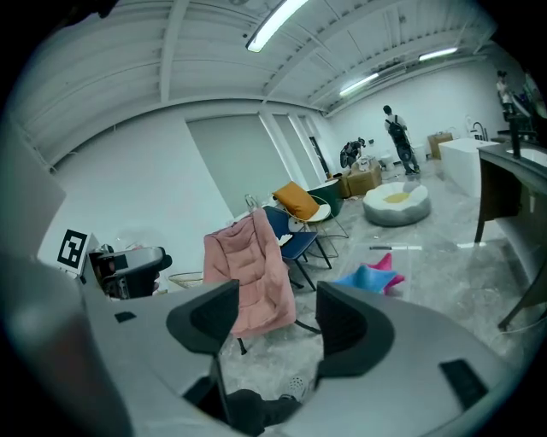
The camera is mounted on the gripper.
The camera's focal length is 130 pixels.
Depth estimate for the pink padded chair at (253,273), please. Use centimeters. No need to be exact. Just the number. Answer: 95
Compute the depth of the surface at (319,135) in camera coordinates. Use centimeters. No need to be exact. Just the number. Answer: 331
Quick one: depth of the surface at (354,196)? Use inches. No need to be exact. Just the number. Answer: 101
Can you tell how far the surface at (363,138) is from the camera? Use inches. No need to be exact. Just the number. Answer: 136
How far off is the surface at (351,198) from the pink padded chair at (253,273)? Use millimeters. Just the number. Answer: 2546
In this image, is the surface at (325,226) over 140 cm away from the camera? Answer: yes
